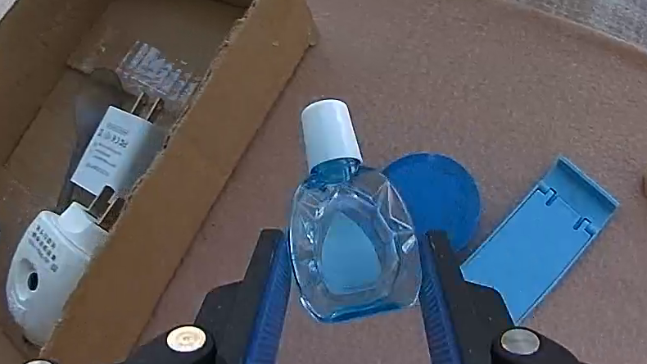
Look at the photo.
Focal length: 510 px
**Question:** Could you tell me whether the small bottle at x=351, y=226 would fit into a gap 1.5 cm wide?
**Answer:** No.

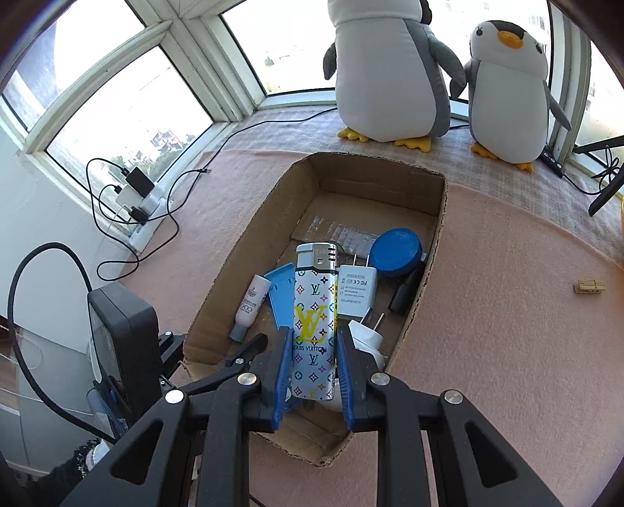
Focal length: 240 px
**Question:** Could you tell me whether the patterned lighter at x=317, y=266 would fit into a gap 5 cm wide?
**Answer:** Yes.

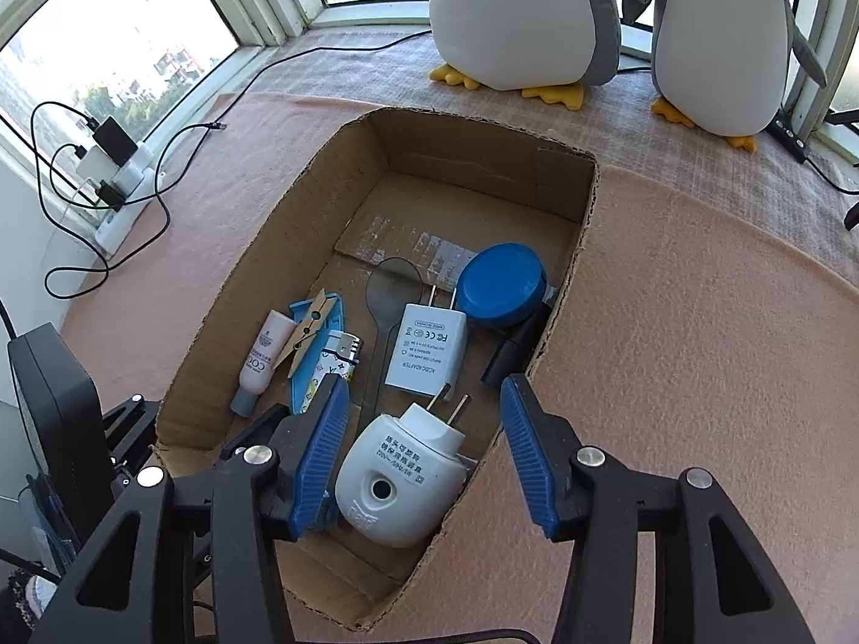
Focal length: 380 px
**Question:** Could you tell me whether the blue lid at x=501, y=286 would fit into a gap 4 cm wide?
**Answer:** No.

